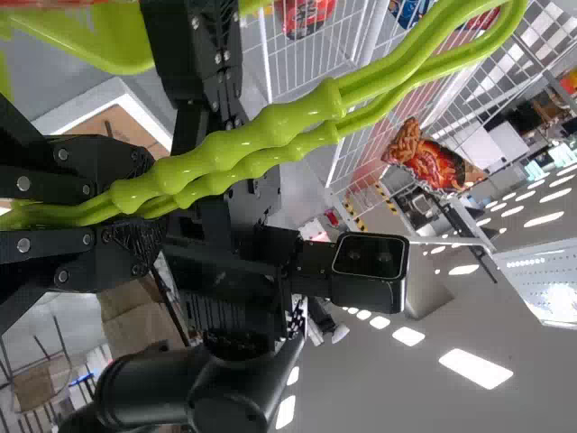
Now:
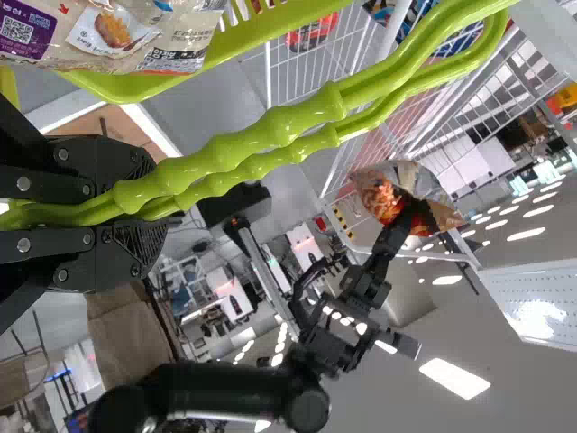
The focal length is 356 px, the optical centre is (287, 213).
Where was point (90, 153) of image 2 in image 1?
on the gripper
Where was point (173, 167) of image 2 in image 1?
moved
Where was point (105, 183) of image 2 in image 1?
on the gripper
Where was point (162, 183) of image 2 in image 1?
moved
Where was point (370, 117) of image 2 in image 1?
moved
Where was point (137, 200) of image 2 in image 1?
moved
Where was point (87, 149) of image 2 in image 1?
on the gripper
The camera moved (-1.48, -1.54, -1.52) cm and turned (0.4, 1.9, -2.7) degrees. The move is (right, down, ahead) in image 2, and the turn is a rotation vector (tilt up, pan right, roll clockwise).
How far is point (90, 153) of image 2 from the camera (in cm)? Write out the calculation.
Same point in image 1: it moves with the camera, so can't triangulate
Estimated depth ≈ 15.7 cm
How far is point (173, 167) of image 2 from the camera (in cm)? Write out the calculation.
Same point in image 1: it moved, so can't triangulate
Estimated depth ≈ 14.0 cm
